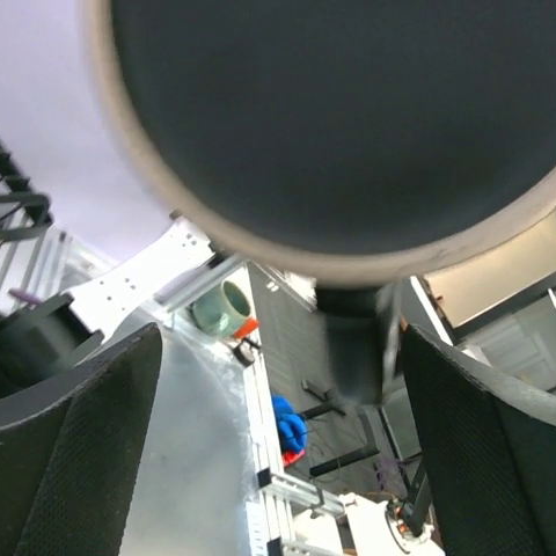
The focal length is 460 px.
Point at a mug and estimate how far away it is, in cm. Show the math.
Location: (221, 312)
Endpoints: (200, 328), (244, 294)
Apparent span = sqrt((244 - 200)^2 + (328 - 294)^2) = 56 px
Real span ≈ 11.4 cm
Depth = focal length * real span / apparent span = 460 * 11.4 / 56 = 93.6 cm
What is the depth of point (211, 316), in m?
0.89
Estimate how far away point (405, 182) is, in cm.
8.3
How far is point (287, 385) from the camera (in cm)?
297.5
